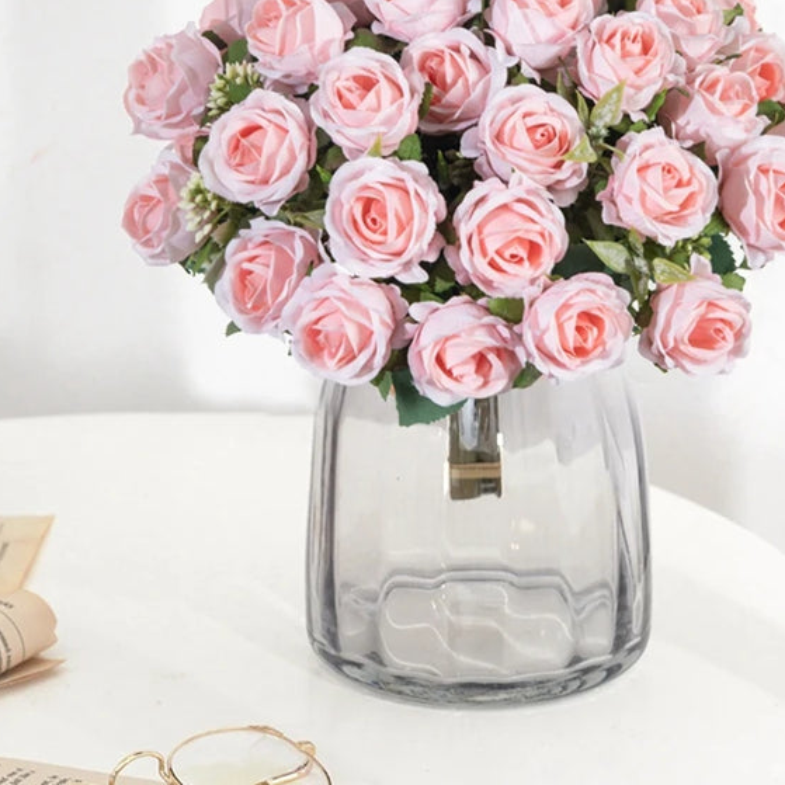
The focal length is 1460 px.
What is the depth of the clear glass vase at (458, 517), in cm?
85.3
